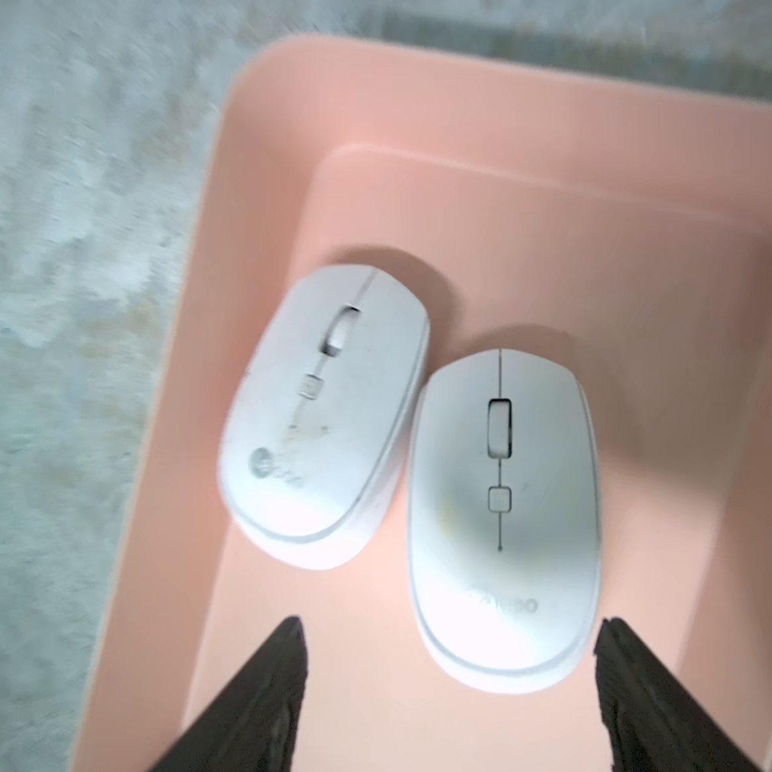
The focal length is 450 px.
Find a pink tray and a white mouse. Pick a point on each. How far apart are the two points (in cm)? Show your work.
Pink tray: at (679, 241), depth: about 14.8 cm
White mouse: at (503, 467), depth: about 13.1 cm
Difference across the image: about 9.1 cm
Depth difference = 14.8 - 13.1 = 1.7 cm
Straight-line distance = sqrt(difference across the image^2 + depth difference^2) = sqrt(9.1^2 + 1.7^2) = 9.3 cm
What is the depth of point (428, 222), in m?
0.17
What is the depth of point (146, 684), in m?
0.16
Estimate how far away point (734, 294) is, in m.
0.14
